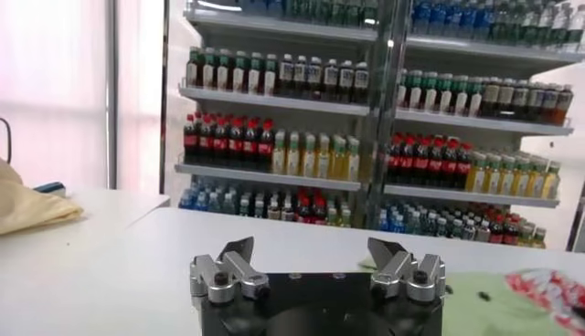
Q: Give me the depth of the point at (90, 319). Report lengths in m. Format: JSON
A: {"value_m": 0.3}
Q: The point at (326, 22) or the point at (489, 145), which one's closer? Format: JSON
A: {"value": "point at (326, 22)"}
Q: Is the gap between the camera and the point at (117, 169) smaller than 0.9 m? Format: JSON
A: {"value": false}
Q: What's the z-distance of the point at (287, 135) from the camera, in m? Format: JSON
A: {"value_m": 1.5}
